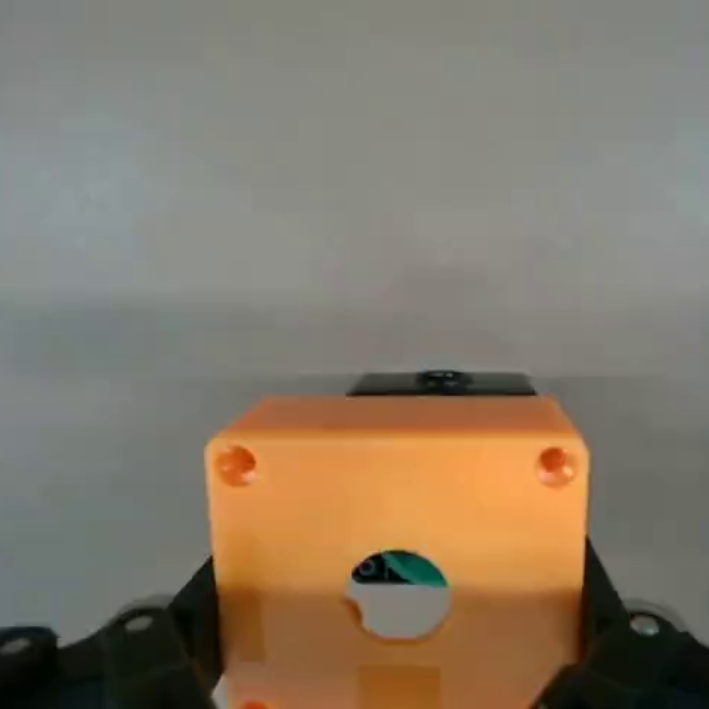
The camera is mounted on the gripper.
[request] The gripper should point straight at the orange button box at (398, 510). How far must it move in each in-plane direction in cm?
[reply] Left: 0.0 centimetres and up: 2.6 centimetres.
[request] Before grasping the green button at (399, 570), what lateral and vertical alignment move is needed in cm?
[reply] Left: 0.3 centimetres and down: 0.4 centimetres.
